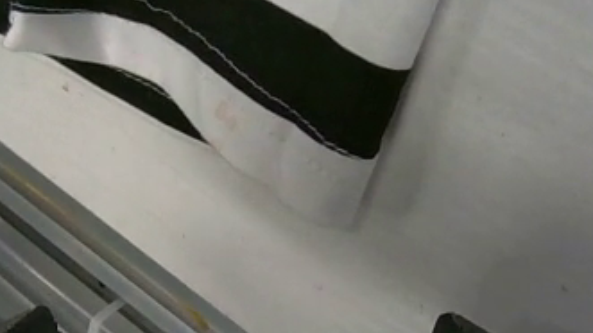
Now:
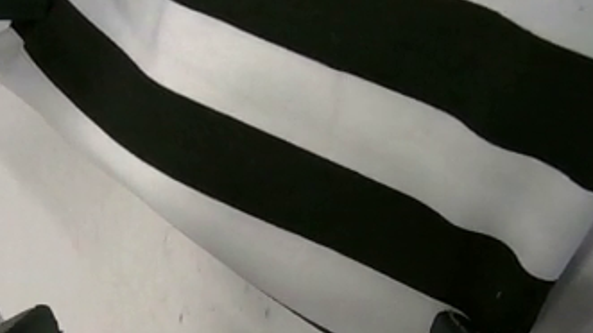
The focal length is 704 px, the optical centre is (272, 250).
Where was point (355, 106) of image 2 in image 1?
out of view
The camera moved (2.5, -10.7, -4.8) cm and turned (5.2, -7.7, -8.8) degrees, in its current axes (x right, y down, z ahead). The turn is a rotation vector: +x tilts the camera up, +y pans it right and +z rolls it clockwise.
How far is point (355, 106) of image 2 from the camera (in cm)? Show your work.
In image 1: out of view, so can't triangulate
Depth ≈ 15.2 cm
